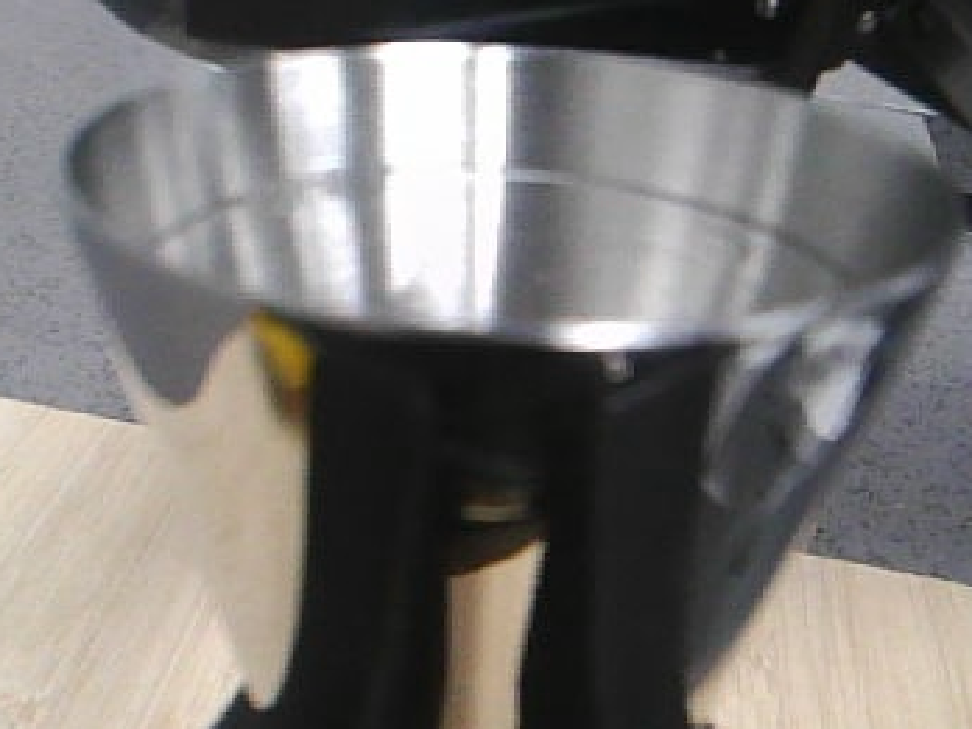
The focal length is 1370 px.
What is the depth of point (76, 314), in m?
0.438
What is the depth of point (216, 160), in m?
0.095
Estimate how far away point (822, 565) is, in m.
0.338
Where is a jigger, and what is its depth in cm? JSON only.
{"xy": [506, 339], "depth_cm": 5.4}
